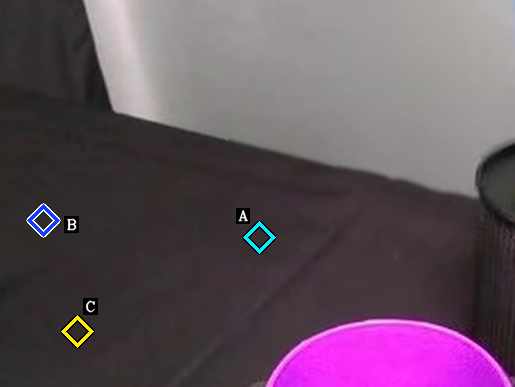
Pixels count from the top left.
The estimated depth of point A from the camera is 42.6cm.
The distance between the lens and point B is 47.3cm.
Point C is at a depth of 36.9cm.
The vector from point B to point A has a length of 15.3cm.
